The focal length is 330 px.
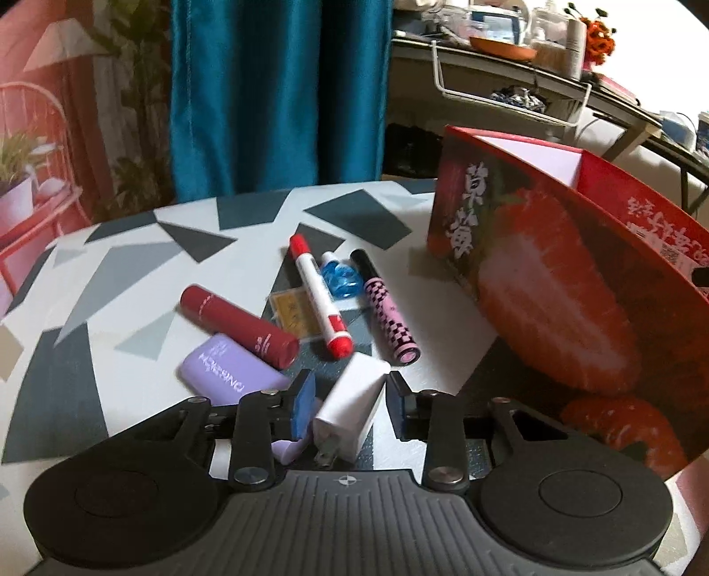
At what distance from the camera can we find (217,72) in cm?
31.5

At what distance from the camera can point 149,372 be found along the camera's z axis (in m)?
0.19

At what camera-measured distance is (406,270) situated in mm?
303

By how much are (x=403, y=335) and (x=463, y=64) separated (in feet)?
2.14

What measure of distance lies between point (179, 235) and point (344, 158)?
0.947 ft

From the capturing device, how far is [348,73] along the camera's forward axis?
0.41 metres

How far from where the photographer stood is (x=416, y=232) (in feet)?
1.18

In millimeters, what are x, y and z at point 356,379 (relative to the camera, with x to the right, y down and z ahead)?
(4, 40, 165)

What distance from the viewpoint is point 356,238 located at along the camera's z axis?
0.34 m

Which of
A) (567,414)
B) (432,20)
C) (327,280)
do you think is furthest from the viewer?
(432,20)

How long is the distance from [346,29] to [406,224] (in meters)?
0.31

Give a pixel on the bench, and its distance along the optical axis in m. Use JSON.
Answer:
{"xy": [133, 284], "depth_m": 0.265}

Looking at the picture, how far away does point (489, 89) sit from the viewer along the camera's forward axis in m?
0.60

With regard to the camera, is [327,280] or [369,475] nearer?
[369,475]

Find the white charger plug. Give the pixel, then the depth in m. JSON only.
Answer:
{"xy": [352, 408], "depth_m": 0.152}

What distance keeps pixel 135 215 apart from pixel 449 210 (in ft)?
1.32

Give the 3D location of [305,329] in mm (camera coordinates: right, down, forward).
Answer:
(-31, 22, 235)

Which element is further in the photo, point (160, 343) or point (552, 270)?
point (160, 343)

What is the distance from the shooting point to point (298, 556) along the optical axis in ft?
0.13

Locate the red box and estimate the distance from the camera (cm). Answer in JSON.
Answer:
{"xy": [554, 284], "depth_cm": 17.7}
